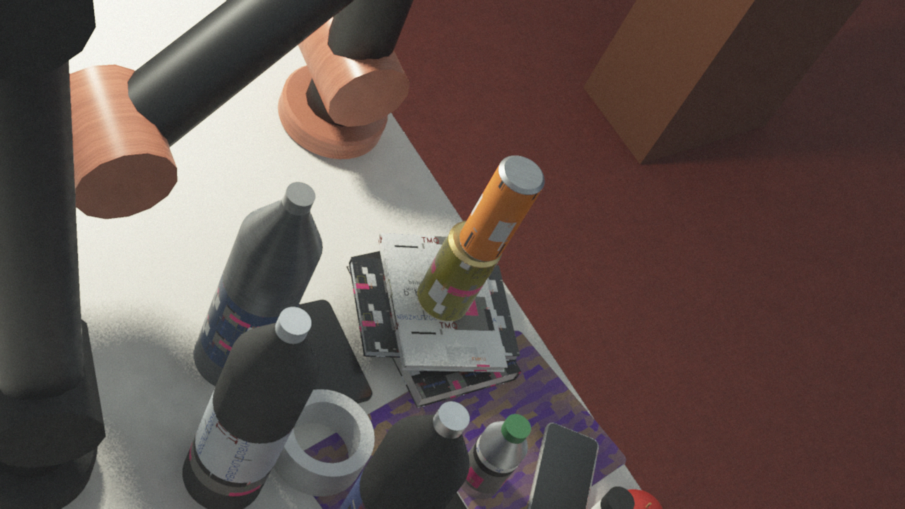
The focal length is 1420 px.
whether point 558,358 is farther from the viewer than the bottle at 252,413
True or false? true
What depth would a depth sensor at the camera report for point 426,260? [m] Leave out the unit. 1.75
How far away does the can at 501,208 sit from the point where this was shot? [m] Leave out the unit. 1.54
Give me the range from the camera to point 404,114. [m] Leave out the unit. 2.99
Which of point 418,396 and point 674,110 is at the greater distance from the camera? point 674,110
Tell me how far into the scene point 369,420 sits, measured from the camera. [m] Leave out the unit. 1.59
What's the depth to point 515,334? [m] Leave out the unit. 1.75
